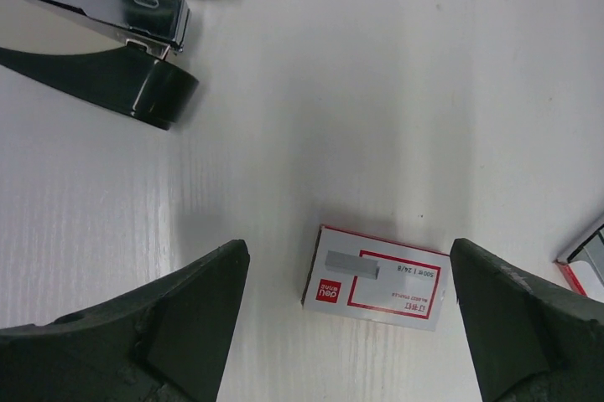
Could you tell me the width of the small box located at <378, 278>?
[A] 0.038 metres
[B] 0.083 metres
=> [A]
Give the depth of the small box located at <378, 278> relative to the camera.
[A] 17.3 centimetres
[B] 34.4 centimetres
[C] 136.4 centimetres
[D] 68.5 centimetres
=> [A]
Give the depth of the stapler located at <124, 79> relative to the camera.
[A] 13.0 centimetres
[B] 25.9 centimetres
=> [A]
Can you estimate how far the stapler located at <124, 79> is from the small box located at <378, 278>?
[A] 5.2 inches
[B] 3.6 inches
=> [A]
